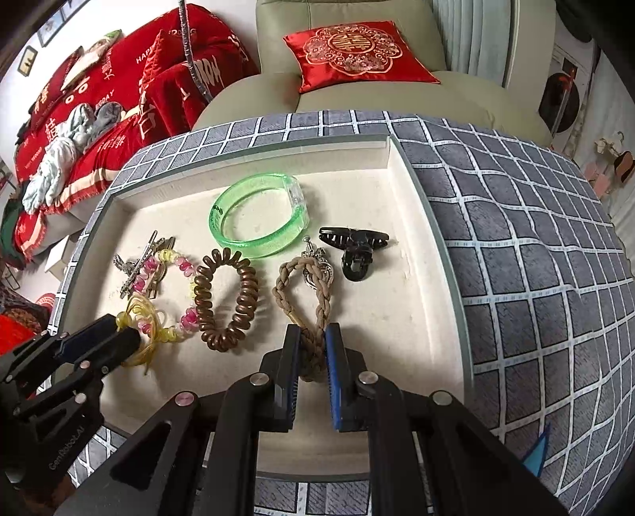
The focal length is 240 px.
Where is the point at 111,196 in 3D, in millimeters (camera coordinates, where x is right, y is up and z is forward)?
(-218, 82, 192)

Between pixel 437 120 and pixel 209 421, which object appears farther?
pixel 437 120

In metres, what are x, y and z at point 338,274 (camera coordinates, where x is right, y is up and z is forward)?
(0.017, -0.002, 0.148)

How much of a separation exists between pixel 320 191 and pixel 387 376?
0.140m

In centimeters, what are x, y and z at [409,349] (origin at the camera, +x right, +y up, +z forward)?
(5.4, -4.3, 12.2)

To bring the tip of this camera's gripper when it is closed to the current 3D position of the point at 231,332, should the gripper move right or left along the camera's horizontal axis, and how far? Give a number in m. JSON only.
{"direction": "left", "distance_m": 0.045}

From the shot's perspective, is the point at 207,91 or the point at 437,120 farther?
the point at 207,91

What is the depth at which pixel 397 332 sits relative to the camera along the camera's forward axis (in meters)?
0.127

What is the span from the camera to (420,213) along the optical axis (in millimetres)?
132

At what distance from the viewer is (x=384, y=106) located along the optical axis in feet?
1.409

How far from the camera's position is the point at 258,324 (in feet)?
0.453

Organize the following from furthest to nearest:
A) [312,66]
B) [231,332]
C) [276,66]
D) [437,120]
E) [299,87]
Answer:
[276,66] → [299,87] → [312,66] → [437,120] → [231,332]

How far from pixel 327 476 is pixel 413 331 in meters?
0.089

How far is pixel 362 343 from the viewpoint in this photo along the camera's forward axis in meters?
0.127

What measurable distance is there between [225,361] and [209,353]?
12mm

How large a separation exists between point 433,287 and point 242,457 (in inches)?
4.70

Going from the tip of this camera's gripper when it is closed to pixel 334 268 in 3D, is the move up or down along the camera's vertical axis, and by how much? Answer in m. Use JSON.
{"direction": "up", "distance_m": 0.038}

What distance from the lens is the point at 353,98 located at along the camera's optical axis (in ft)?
1.524

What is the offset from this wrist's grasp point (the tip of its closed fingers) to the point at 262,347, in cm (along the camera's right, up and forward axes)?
(-2.8, -0.7, 0.2)

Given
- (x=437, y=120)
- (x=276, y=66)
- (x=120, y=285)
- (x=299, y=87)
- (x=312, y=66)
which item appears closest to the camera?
(x=120, y=285)

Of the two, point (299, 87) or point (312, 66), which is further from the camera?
point (299, 87)

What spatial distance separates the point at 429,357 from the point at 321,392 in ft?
0.203

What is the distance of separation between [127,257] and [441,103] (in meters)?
0.662

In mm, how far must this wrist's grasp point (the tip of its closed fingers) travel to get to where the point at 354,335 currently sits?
23

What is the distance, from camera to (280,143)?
17.6cm

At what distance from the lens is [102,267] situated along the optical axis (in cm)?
18.0

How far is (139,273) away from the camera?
0.535 ft
